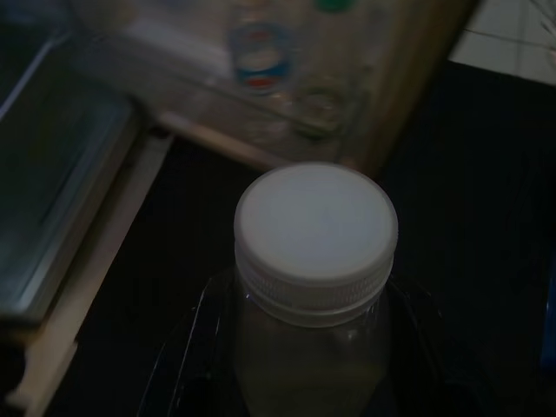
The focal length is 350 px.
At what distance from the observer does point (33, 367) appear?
1.212ft

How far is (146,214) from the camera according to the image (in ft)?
1.412

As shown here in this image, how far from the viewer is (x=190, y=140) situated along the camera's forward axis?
0.439 metres

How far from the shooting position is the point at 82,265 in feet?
1.342

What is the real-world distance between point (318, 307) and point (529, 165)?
0.505 metres

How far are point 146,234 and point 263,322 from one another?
37.8 cm

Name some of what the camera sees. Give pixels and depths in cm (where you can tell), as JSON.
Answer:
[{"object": "dark mat", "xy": [486, 217], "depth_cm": 43.0}, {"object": "clear bottle", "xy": [314, 287]}]

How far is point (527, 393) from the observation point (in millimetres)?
360

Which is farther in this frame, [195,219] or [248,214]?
[195,219]

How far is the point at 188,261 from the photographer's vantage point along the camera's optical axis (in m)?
0.409

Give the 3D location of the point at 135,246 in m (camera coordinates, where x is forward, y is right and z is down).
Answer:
(0.416, -0.168, 0.050)

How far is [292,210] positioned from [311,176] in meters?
0.013

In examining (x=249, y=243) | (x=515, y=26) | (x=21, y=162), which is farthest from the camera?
(x=515, y=26)

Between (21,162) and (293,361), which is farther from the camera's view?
(21,162)

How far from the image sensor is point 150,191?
0.440 metres

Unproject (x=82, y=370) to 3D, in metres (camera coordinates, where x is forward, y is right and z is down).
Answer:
(0.368, -0.204, 0.174)

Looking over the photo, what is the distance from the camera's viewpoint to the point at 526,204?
0.435 meters

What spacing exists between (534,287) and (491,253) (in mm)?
56
